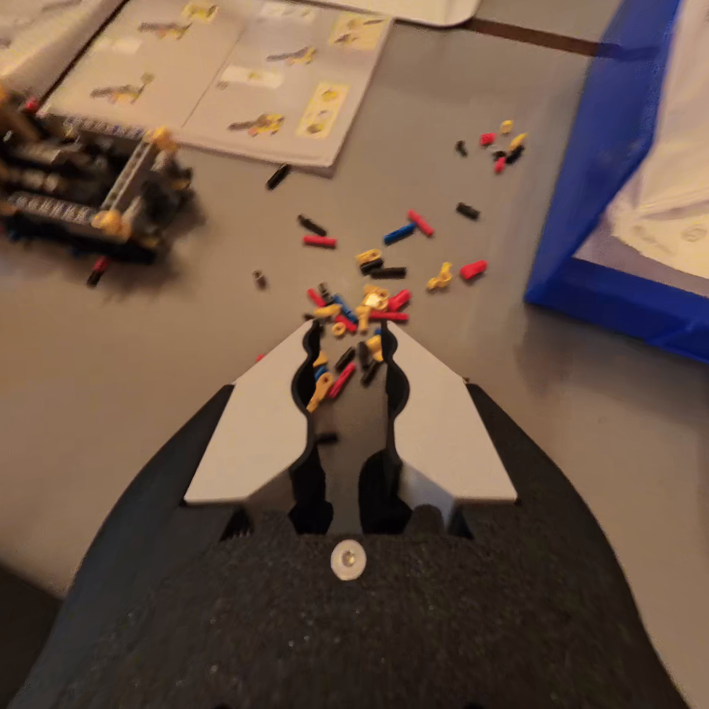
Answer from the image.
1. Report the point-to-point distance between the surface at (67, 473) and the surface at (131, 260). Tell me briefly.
approx 136 millimeters
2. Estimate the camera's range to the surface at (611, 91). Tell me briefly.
Maybe 157 millimeters.
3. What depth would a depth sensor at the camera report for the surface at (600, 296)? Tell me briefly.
141 millimeters from the camera.
